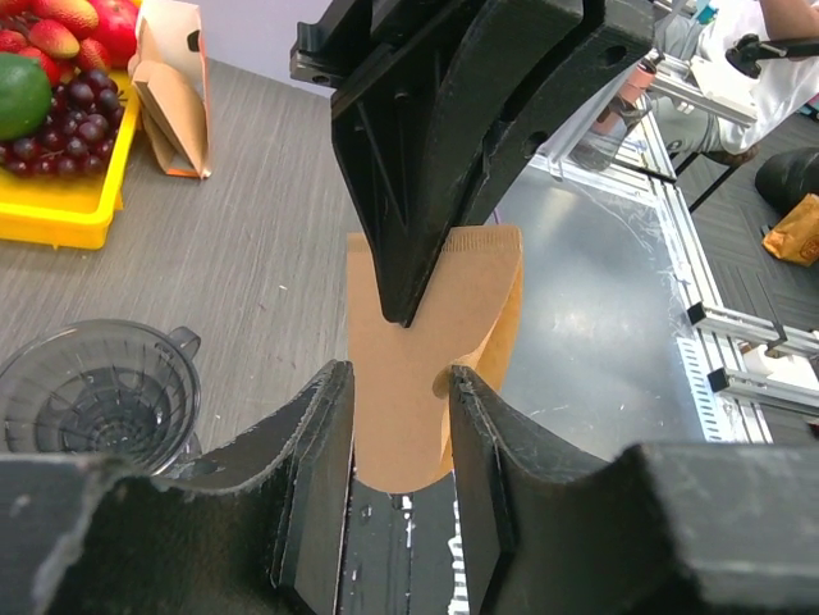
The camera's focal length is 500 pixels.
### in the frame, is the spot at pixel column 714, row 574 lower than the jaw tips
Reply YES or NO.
YES

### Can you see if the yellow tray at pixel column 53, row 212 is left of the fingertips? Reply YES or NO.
YES

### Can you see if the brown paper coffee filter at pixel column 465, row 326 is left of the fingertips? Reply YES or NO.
NO

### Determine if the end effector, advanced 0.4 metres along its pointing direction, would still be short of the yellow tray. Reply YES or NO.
NO

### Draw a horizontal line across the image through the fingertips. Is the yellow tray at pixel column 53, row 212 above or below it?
above

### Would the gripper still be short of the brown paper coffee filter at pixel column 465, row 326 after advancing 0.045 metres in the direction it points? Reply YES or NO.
NO

